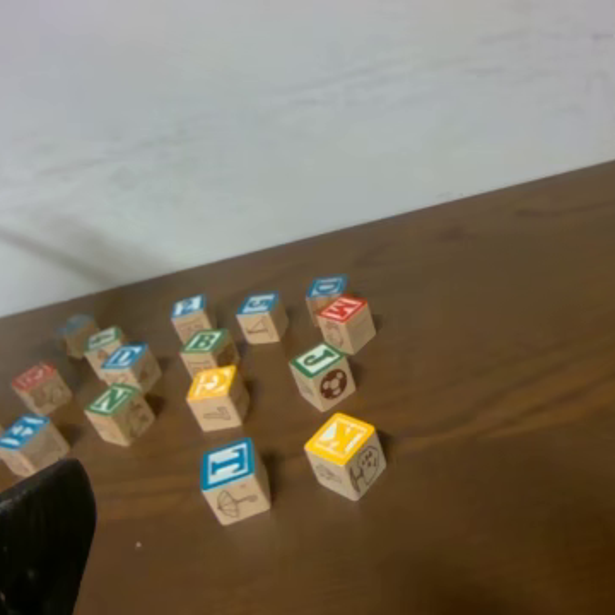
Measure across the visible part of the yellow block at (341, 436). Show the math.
Real size: about 2.7 cm
Endpoints: (323, 456), (357, 420)
Size in pixels = sqrt((357 - 323)^2 + (456 - 420)^2) = 50 px
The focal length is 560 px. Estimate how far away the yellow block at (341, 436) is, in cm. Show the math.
Distance from the camera = focal length * real size / size in pixels = 560 * 2.7 / 50 = 30.2 cm
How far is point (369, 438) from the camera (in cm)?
29.9
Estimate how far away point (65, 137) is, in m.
0.556
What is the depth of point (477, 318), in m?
0.419
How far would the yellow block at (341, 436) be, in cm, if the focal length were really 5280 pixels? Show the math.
Distance from the camera = focal length * real size / size in pixels = 5280 * 2.7 / 50 = 285.1 cm
